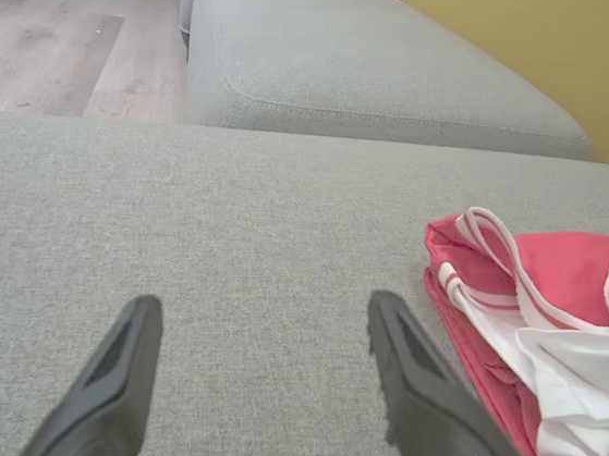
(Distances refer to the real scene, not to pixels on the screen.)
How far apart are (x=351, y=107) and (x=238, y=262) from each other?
18.13 inches

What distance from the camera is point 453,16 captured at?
135.5cm

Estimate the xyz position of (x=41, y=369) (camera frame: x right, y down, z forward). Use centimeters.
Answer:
(-10.8, 5.8, 20.7)

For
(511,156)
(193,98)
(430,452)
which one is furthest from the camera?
(193,98)

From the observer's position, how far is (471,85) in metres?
0.817

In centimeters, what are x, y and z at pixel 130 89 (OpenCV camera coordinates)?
(-52.3, -41.5, 158.4)

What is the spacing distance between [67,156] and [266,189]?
0.464 feet

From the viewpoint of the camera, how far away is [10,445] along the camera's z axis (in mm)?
179

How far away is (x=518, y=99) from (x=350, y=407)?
723 millimetres

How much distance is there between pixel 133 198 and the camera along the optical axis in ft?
1.061

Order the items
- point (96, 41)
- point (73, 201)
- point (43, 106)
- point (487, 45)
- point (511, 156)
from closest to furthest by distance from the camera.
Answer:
point (73, 201) < point (511, 156) < point (487, 45) < point (43, 106) < point (96, 41)

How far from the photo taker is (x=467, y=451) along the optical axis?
0.229ft

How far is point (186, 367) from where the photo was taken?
223 mm

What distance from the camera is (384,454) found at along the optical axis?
209mm

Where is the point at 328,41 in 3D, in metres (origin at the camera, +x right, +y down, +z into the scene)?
(0.035, -0.287, 0.848)

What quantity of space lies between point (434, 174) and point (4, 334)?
0.332 meters

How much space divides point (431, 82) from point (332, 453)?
26.45 inches

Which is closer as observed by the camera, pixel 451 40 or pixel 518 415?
pixel 518 415

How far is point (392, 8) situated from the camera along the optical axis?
1239 mm

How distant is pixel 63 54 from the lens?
1.744m

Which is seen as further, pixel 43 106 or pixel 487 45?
pixel 43 106

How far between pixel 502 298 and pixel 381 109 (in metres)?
0.490

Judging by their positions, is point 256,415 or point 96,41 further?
point 96,41
